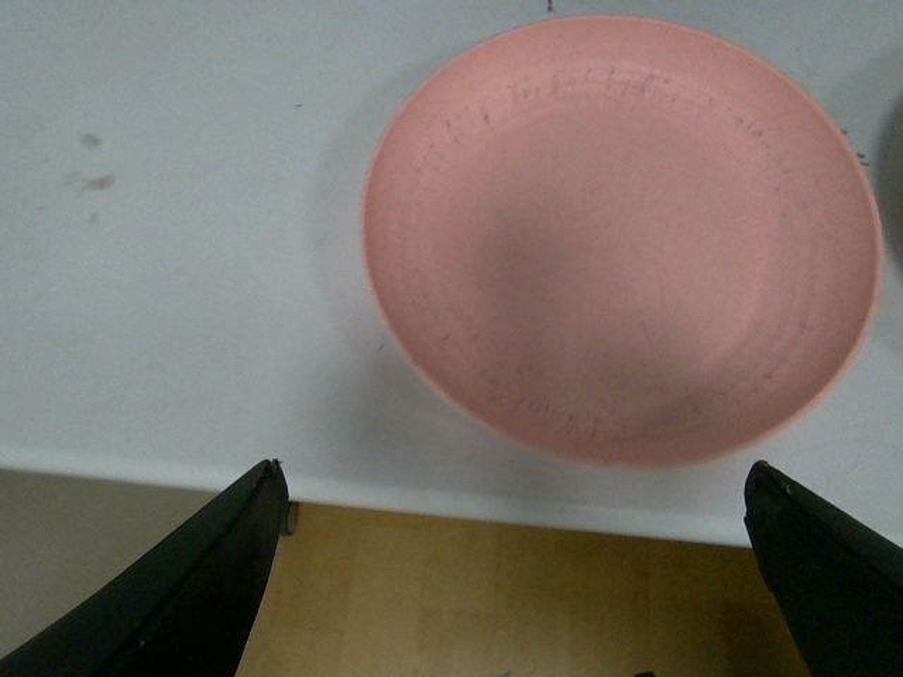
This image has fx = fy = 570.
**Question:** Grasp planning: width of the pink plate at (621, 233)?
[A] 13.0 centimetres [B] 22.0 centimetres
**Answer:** [B] 22.0 centimetres

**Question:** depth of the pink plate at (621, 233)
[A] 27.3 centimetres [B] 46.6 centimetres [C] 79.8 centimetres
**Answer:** [A] 27.3 centimetres

